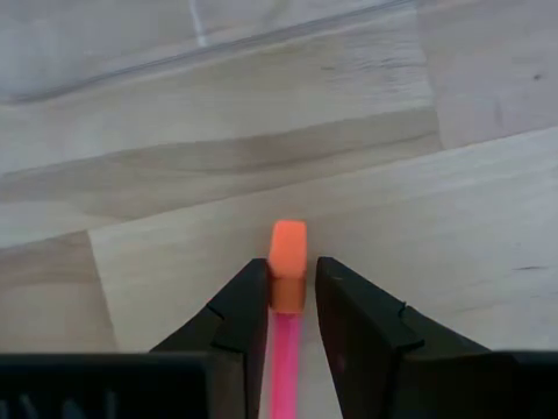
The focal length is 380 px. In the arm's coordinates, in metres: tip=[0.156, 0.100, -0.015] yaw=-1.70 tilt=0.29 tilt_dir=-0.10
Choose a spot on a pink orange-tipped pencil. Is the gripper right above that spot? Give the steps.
Pink orange-tipped pencil: at (285, 290)
Where the gripper would land: (289, 279)
Gap right in the picture ≈ -0.001 m
Gap up in the picture ≈ -0.001 m
Picture right, in the arm's axes = (cos(yaw), sin(yaw)) = (cos(-1.70), sin(-1.70)) = (-0.129, -0.992)
Picture up, in the arm's axes = (-sin(yaw), cos(yaw)) = (0.992, -0.129)
Move = gap right * picture right + gap up * picture up = -0.001 * (-0.129, -0.992) + (-0.001) * (0.992, -0.129) = (-0.001, 0.001) m
Target = tip + move = (0.156, 0.100) + (-0.001, 0.001) = (0.155, 0.101) m
Distance to move = sqrt((-0.001)^2 + 0.001^2) = 0.001 m
Lined up (within 0.02 m)? 0.001 < 0.02, so yes
